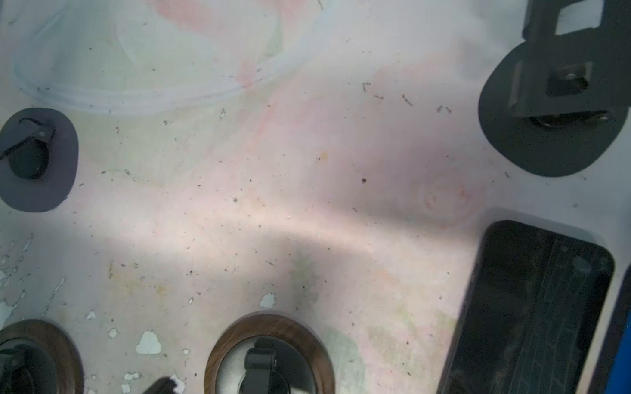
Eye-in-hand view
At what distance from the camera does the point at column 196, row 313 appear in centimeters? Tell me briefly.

Estimated at 21.2 centimeters.

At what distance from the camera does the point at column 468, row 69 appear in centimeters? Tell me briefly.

Estimated at 21.1 centimeters.

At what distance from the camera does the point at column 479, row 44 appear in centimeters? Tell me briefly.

Estimated at 21.2 centimeters.

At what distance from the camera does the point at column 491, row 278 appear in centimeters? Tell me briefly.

Estimated at 18.6 centimeters.

